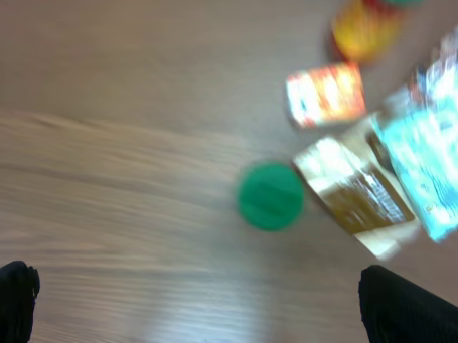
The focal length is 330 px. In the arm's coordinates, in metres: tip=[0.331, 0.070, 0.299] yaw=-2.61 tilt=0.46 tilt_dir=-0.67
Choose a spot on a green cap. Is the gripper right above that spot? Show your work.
Green cap: at (271, 190)
Spot straight below the gripper: (246, 195)
Error right in the image ≈ 0.025 m
Error up in the image ≈ 0.006 m
Image right, in the arm's axes = (cos(yaw), sin(yaw)) = (cos(-2.61), sin(-2.61)) = (-0.862, -0.507)
Image up, in the arm's axes = (-sin(yaw), cos(yaw)) = (0.507, -0.862)
Move = error right × image right + error up × image up = 0.025 × (-0.862, -0.507) + 0.006 × (0.507, -0.862) = (-0.019, -0.018) m
Target = tip + move = (0.331, 0.070) + (-0.019, -0.018) = (0.312, 0.052) m
Distance to move = √((-0.019)² + (-0.018)²) = 0.026 m
Lined up (within 0.02 m)? 0.026 ≥ 0.02, so no
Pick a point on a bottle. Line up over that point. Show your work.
Bottle: at (366, 24)
Spot straight below the gripper: (246, 195)
Error right in the image ≈ 0.111 m
Error up in the image ≈ 0.163 m
Image right, in the arm's axes = (cos(yaw), sin(yaw)) = (cos(-2.61), sin(-2.61)) = (-0.862, -0.507)
Image up, in the arm's axes = (-sin(yaw), cos(yaw)) = (0.507, -0.862)
Move = error right × image right + error up × image up = 0.111 × (-0.862, -0.507) + 0.163 × (0.507, -0.862) = (-0.013, -0.197) m
Target = tip + move = (0.331, 0.070) + (-0.013, -0.197) = (0.318, -0.127) m
Distance to move = √((-0.013)² + (-0.197)²) = 0.197 m
Lined up before the move (within 0.02 m)? 0.197 ≥ 0.02, so no
